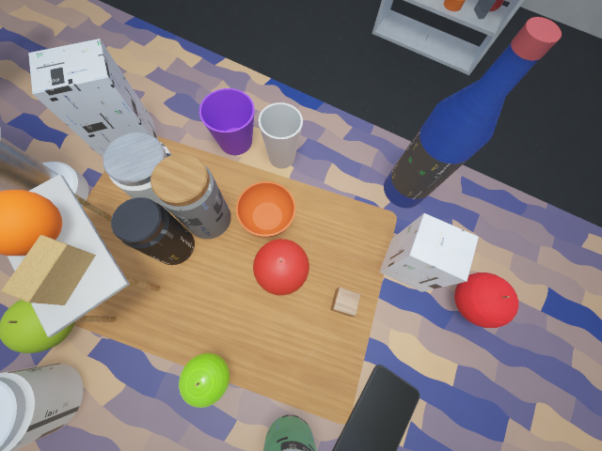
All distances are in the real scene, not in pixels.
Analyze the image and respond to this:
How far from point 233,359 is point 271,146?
1.082 ft

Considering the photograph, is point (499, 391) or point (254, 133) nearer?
point (499, 391)

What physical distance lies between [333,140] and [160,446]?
0.553 meters

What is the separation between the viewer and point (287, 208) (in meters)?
0.483

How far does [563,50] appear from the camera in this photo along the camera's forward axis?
1691mm

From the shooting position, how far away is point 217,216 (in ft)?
1.359

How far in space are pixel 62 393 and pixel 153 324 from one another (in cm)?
12.1

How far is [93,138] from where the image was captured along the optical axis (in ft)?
1.466

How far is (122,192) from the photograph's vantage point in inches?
19.43

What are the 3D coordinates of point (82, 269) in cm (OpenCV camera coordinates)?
(-24.6, 4.9, 31.8)

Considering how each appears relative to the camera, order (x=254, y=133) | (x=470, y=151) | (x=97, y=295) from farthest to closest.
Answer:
(x=254, y=133)
(x=470, y=151)
(x=97, y=295)

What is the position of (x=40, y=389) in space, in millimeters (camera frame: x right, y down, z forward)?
(-302, 190, 329)

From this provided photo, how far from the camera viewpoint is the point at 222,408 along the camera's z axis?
0.396 metres

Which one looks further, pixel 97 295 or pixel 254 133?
pixel 254 133

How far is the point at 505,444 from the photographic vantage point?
0.398 meters

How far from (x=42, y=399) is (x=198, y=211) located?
276 millimetres

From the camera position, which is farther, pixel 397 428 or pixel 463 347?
pixel 463 347

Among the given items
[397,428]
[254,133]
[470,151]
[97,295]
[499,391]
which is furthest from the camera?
[254,133]

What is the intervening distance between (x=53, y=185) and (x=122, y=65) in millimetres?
366

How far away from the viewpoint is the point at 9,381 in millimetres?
312

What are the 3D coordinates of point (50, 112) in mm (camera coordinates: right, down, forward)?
(-478, -216, 540)

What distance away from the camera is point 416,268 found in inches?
14.99

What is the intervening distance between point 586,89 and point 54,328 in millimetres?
2439
